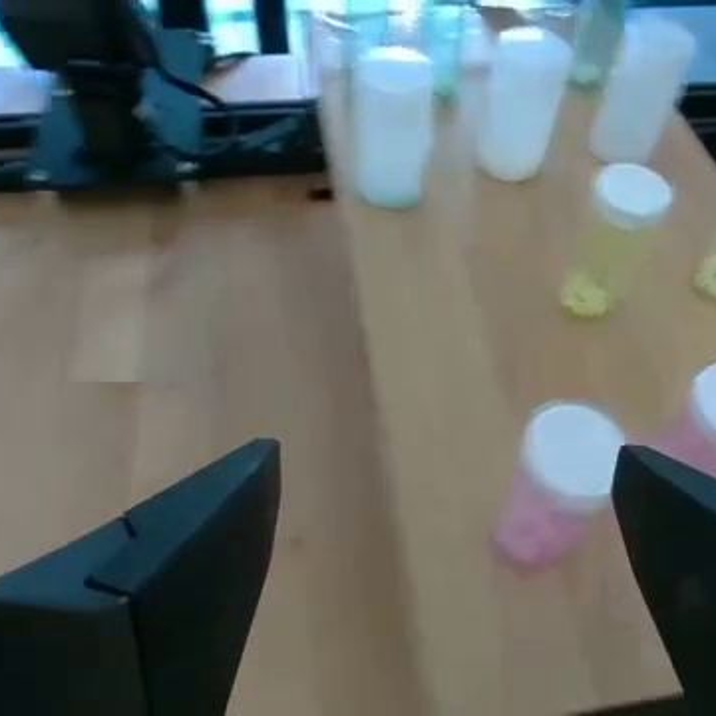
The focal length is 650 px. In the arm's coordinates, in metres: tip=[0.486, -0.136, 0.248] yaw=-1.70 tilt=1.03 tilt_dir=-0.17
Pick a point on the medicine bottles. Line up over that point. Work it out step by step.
Medicine bottles: pixel (555, 480)
Spot straight below the gripper: below the image
Error right in the image ≈ 0.033 m
Error up in the image ≈ 0.023 m
Image right, in the arm's axes = (cos(yaw), sin(yaw)) = (cos(-1.70), sin(-1.70)) = (-0.129, -0.992)
Image up, in the arm's axes = (-sin(yaw), cos(yaw)) = (0.992, -0.129)
Move = error right × image right + error up × image up = 0.033 × (-0.129, -0.992) + 0.023 × (0.992, -0.129) = (0.019, -0.036) m
Target = tip + move = (0.486, -0.136) + (0.019, -0.036) = (0.505, -0.172) m
Length of the move = √(0.019² + (-0.036)²) = 0.041 m
Lined up before the move (within 0.02 m)? 0.041 ≥ 0.02, so no
